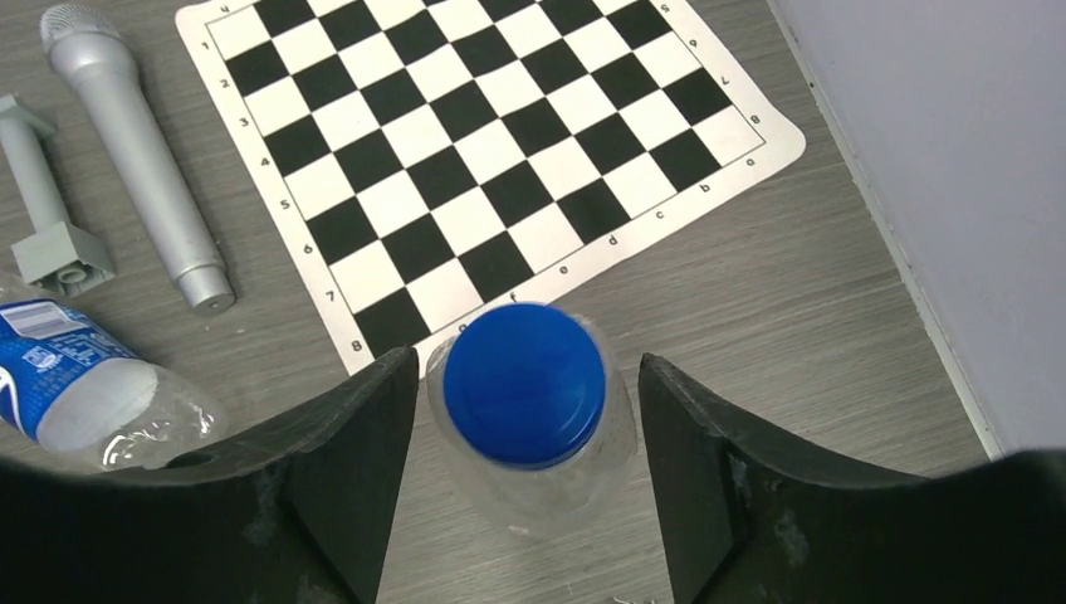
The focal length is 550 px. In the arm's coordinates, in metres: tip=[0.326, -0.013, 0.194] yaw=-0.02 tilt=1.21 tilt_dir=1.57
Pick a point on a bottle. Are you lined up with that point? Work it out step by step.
Bottle: at (108, 409)
Spot straight below the gripper: (539, 430)
Error right in the image ≈ -0.213 m
Error up in the image ≈ 0.002 m
Image right, in the arm's axes = (cos(yaw), sin(yaw)) = (cos(-0.02), sin(-0.02)) = (1.000, -0.020)
Image up, in the arm's axes = (-sin(yaw), cos(yaw)) = (0.020, 1.000)
Move = error right × image right + error up × image up = -0.213 × (1.000, -0.020) + 0.002 × (0.020, 1.000) = (-0.213, 0.006) m
New position = tip + move = (0.326, -0.013) + (-0.213, 0.006) = (0.113, -0.007) m
Distance to move = √((-0.213)² + 0.006²) = 0.213 m
Lined up (within 0.02 m)? 0.213 ≥ 0.02, so no
